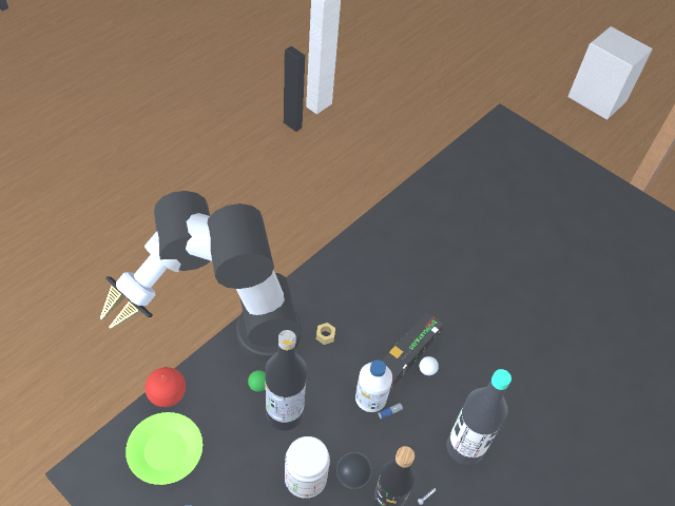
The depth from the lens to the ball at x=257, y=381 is 1.51 m.
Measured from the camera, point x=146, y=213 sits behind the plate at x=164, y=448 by 1.45 m.
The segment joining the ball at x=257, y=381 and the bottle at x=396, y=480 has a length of 0.37 m.
